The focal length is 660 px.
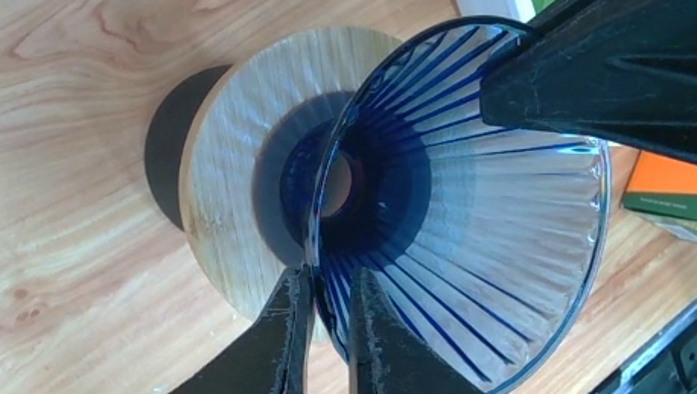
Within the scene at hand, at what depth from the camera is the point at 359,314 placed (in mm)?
113

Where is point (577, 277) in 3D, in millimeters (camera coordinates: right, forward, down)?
(63, 182, 22)

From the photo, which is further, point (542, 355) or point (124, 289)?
point (124, 289)

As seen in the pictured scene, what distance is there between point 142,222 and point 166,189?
0.87 inches

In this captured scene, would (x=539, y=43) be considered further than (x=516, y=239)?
No

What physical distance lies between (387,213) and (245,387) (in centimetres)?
14.2

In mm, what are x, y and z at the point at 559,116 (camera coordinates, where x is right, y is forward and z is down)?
(53, 167, -20)

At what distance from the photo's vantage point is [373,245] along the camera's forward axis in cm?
21.7

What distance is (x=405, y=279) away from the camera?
206 millimetres

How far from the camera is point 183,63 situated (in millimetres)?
320

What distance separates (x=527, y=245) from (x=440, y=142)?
41mm

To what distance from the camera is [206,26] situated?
0.322 meters

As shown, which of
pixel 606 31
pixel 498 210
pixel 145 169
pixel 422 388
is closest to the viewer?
pixel 422 388

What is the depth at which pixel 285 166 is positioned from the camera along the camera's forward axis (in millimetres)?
196

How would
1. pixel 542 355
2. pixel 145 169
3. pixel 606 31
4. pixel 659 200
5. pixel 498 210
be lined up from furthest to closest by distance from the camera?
pixel 659 200 → pixel 145 169 → pixel 498 210 → pixel 542 355 → pixel 606 31

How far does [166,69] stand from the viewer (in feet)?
1.039

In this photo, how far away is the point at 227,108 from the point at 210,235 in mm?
37

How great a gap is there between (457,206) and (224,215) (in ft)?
0.236

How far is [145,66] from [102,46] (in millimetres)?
21

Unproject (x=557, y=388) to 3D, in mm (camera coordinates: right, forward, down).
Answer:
(148, 468, 136)

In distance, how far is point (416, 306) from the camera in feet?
0.649

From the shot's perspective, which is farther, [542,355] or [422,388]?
[542,355]

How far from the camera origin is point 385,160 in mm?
217
